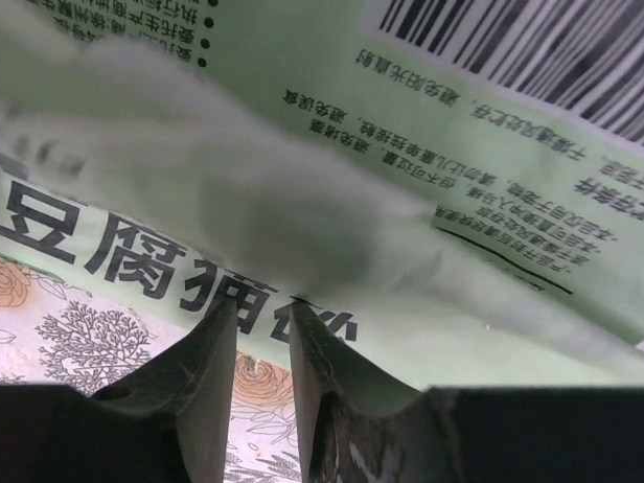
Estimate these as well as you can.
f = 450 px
**Question:** Lateral offset, tool tip to the bag at pixel [465, 135]?
[A] left by 40 mm
[B] right by 40 mm
**Answer:** [B] right by 40 mm

**Question:** Looking at this photo, what's the depth of the bag at pixel [465, 135]?
[A] 89 mm
[B] 57 mm
**Answer:** [A] 89 mm

